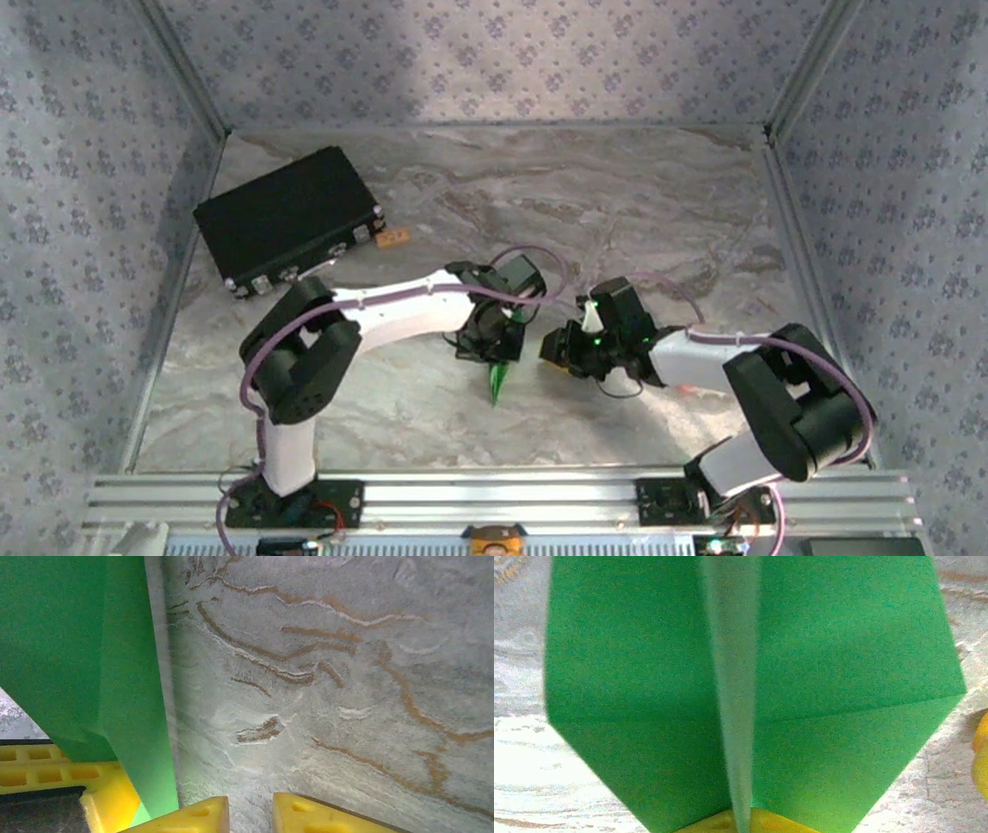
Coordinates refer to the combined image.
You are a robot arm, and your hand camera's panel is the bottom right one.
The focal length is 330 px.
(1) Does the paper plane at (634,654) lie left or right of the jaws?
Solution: left
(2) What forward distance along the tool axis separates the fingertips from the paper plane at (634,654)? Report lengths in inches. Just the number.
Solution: 0.5
